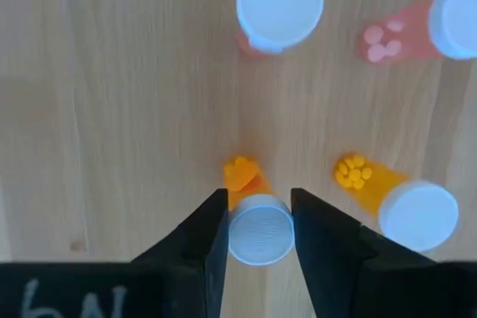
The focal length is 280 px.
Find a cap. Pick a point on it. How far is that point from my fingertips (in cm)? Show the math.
Where the fingertips would meet: pixel (257, 205), depth ≈ 10.9 cm
Cap: pixel (419, 211), depth ≈ 10.2 cm
Ahead = object depth - fingertip depth = 10.2 - 10.9 = -0.7 cm
Right of the fingertips ≈ 5.8 cm
Down from the fingertips ≈ 0.1 cm
Distance = √(ahead² + right² + down²) = √((-0.7)² + 5.8² + 0.1²) = 5.8 cm
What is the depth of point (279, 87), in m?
0.151
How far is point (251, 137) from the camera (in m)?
0.158
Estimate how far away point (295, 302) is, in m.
0.183
